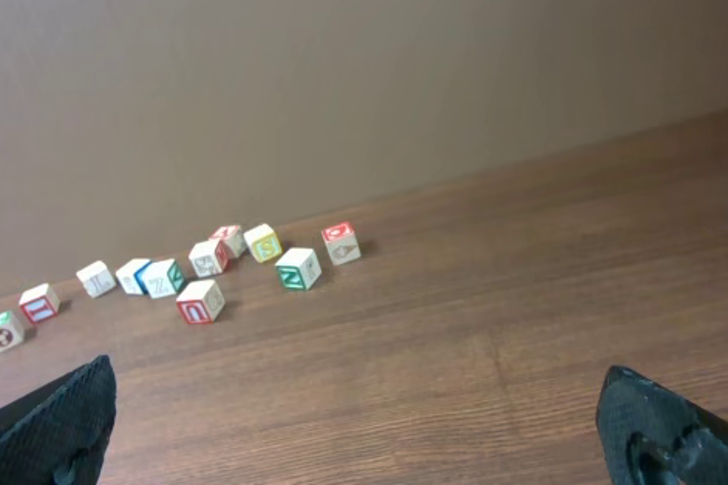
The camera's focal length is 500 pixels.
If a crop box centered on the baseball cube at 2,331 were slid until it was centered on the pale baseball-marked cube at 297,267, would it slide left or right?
right
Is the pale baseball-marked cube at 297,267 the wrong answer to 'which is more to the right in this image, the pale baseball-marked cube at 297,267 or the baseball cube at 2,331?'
no
